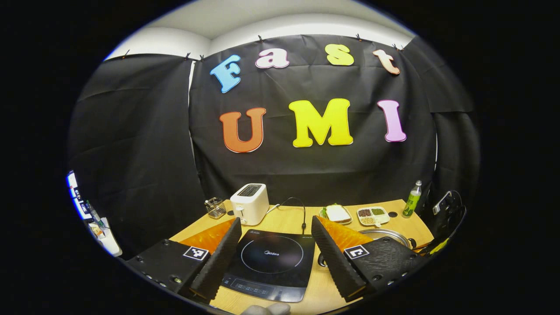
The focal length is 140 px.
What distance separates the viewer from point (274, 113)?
2.518 ft

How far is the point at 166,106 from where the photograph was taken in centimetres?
64.3

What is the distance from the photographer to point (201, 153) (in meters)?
0.90

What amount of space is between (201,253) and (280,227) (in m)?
0.57

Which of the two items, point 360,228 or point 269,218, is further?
point 269,218

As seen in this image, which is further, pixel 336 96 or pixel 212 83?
pixel 212 83

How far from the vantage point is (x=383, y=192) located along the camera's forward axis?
67.8 cm

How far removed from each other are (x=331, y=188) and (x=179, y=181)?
0.98 metres

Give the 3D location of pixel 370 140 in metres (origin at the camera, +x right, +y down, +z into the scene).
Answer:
(0.524, -0.130, 0.672)

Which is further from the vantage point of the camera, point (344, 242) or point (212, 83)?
point (212, 83)

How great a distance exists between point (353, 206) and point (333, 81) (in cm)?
81.5

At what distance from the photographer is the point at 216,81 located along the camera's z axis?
0.79 meters

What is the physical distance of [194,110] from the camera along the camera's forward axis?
854mm

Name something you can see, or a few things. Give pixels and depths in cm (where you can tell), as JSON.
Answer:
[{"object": "cooktop", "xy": [271, 262], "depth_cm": 30.6}, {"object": "white toaster", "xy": [249, 203], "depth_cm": 53.9}, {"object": "wire basket", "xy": [215, 208]}]

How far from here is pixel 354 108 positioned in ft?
2.20

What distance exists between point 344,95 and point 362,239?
837 millimetres

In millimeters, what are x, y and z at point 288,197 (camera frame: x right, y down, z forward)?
(62, 263, 827)

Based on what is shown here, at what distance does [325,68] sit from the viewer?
0.66 meters
